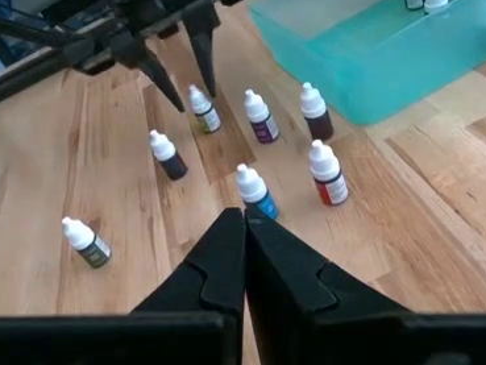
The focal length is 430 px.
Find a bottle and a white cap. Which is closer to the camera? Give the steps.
Bottle: pixel (88, 244), depth ≈ 31.8 cm
White cap: pixel (249, 182), depth ≈ 27.6 cm
Compare the depths: 27.6 < 31.8
Closer to the camera: white cap
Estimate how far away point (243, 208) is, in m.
0.316
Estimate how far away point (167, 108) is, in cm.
47.7
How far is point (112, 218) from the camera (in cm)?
36.9
